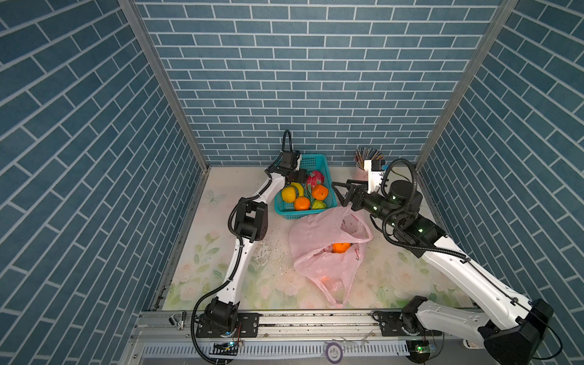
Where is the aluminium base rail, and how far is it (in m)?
(334, 331), 0.747 m
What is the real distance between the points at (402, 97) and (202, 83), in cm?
84.5
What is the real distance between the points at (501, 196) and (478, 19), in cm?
60.5
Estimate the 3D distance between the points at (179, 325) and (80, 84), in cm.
75.4
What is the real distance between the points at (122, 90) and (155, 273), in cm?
65.6
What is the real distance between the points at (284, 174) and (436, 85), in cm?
73.5
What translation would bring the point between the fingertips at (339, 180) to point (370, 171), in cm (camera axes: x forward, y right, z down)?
-8.1, 6.8, -2.3
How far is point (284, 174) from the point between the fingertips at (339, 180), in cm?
25.1
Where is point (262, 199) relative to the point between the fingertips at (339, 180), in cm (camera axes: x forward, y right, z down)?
4.7, -24.2, 5.8
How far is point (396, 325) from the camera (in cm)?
75.0
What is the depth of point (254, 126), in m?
1.077
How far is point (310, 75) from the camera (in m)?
0.892
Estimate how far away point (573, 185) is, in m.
0.552
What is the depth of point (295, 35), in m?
0.784
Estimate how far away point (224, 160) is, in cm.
125.1
